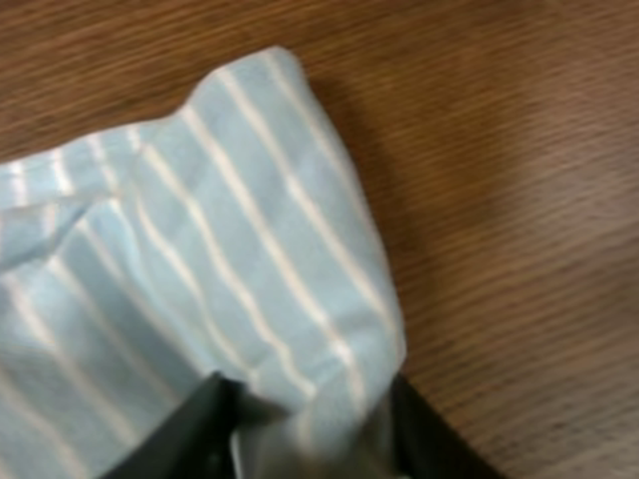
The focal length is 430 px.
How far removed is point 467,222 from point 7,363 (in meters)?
0.116

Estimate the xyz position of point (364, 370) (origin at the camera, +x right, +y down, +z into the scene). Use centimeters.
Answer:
(0.8, 2.4, 8.0)

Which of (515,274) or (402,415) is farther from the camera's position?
(515,274)

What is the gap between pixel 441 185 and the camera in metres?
0.113

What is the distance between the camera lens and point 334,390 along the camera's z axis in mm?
79

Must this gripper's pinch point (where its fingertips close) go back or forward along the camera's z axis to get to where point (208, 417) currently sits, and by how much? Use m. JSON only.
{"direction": "back", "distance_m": 0.023}

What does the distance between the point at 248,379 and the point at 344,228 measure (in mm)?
37

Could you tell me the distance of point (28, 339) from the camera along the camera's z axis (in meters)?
0.098

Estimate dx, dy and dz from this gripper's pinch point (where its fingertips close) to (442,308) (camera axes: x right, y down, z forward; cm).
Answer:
(3.3, -1.7, 1.3)

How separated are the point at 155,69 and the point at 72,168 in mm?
35

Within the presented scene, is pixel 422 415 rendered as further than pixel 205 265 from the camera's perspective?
No

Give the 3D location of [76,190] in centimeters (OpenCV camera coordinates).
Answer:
(-6.0, -1.2, 10.5)

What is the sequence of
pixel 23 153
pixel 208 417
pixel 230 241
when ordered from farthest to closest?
pixel 23 153 > pixel 230 241 > pixel 208 417

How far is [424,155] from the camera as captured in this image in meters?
0.114

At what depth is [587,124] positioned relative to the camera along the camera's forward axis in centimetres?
11.6

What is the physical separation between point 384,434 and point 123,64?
0.374ft

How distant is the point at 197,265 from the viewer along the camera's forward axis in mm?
95

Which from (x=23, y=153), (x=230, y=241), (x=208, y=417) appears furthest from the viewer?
(x=23, y=153)

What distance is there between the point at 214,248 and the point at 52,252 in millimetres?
42

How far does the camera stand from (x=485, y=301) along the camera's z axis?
10.9cm

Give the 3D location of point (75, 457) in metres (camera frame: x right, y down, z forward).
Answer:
(-0.056, 0.050, 0.096)

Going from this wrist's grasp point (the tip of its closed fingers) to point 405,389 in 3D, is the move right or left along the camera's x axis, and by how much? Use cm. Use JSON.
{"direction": "right", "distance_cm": 1.9}

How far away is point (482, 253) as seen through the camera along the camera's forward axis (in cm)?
11.0

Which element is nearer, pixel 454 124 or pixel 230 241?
pixel 230 241

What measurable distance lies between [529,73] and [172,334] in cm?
11.5

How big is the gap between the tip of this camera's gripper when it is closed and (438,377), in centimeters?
3.4

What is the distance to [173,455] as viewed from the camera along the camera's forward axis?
0.060 meters
